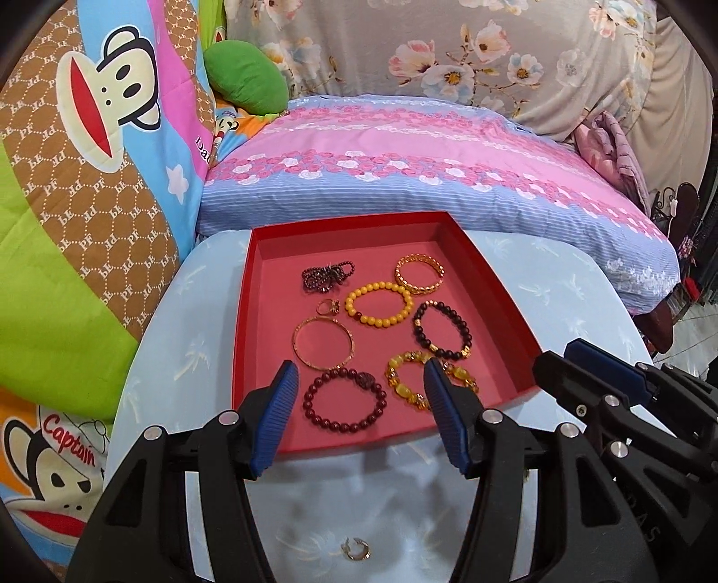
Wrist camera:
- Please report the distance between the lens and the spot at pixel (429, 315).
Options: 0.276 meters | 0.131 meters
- 0.276 meters
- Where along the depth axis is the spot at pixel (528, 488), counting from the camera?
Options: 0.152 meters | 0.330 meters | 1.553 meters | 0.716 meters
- 0.152 meters
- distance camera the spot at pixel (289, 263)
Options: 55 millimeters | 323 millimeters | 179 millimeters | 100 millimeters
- 323 millimeters
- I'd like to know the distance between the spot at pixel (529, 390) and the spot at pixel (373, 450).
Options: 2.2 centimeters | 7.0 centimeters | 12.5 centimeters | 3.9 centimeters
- 12.5 centimeters
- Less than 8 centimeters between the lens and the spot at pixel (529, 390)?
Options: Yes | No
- No
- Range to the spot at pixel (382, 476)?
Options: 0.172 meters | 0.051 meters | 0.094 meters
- 0.172 meters
